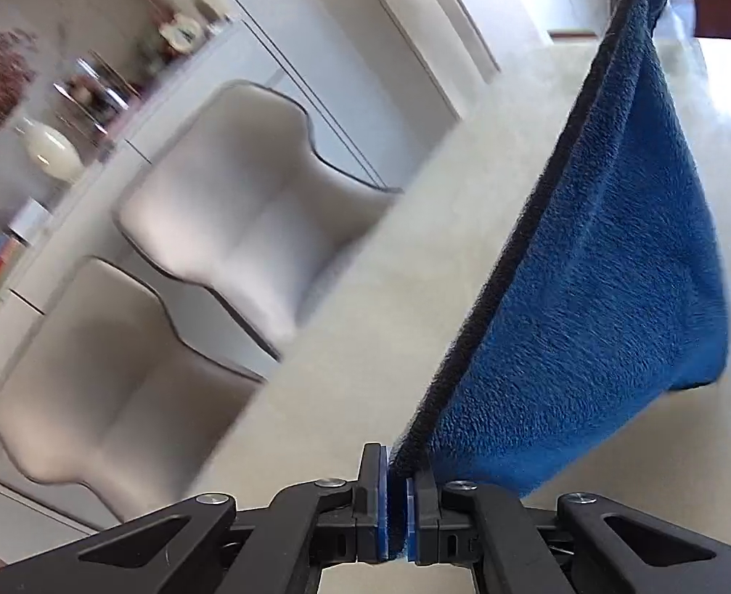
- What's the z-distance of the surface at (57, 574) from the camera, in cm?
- That's 6.0 cm.
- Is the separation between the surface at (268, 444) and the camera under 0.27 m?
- no
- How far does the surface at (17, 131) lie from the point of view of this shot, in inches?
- About 42.7 in from the camera.
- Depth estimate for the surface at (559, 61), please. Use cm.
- Approximately 65.6 cm.
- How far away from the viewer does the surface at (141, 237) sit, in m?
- I'd estimate 0.996 m.
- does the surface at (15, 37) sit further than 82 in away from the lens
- no
